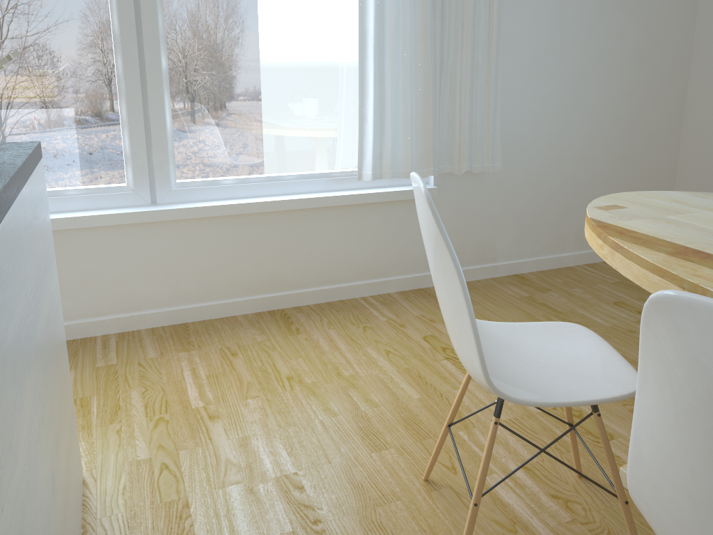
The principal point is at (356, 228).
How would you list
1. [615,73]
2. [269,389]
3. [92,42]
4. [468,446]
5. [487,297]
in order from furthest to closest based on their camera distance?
[615,73] > [487,297] > [92,42] > [269,389] > [468,446]

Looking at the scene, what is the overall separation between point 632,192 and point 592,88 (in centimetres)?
157

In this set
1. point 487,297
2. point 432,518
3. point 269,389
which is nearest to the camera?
point 432,518

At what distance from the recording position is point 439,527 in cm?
155

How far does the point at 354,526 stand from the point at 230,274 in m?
1.52

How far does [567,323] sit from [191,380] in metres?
1.39

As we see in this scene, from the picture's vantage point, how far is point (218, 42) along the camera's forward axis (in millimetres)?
2691

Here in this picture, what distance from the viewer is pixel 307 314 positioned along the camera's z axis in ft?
9.57

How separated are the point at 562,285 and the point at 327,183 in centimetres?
138

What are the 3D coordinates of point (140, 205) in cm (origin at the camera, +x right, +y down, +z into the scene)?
(-94, -10, 269)

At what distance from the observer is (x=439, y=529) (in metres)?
1.55

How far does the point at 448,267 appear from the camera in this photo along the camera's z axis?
4.00ft

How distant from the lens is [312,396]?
2185 mm

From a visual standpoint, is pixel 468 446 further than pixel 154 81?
No

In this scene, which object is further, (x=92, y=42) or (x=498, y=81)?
(x=498, y=81)

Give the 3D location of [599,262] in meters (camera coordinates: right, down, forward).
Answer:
(1.45, 0.21, 3.69)

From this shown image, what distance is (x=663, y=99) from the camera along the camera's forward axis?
11.9ft

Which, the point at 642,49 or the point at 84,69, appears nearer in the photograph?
the point at 84,69

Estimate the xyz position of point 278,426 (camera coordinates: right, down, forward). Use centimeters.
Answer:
(-25, 64, 200)

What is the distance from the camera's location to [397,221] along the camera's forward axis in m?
3.13

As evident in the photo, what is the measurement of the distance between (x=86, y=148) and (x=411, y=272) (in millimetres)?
1659

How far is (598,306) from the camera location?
9.86ft

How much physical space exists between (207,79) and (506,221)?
1.74m
